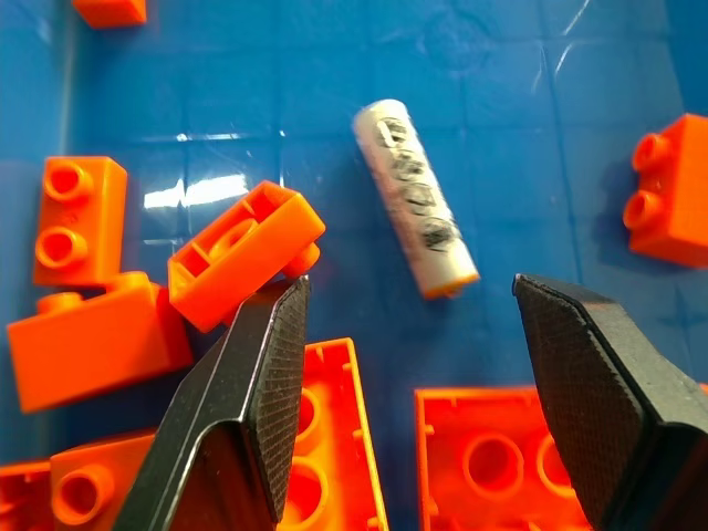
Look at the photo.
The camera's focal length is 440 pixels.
Work out how far the battery near <415, 198> is from the spot at pixel <120, 351>. I need it in cm. A rough figure will do.
about 8 centimetres
Tell me the distance between the camera and the spot at pixel <437, 31>. I need it in cm. A rough figure will do.
about 14 centimetres
distance from camera to the battery near <415, 198> in cm? A rough figure will do.
about 11 centimetres
Distance from camera: which is greater, the spot at pixel <112, 115> or the spot at pixel <120, 351>?
the spot at pixel <112, 115>
Length of the straight line joining the spot at pixel <354, 507> and the spot at pixel <158, 360> in cm? A rough figure will do.
about 5 centimetres
Work out how far the spot at pixel <437, 31> is from the spot at pixel <176, 245>. I need it in cm. A rough figure will do.
about 11 centimetres
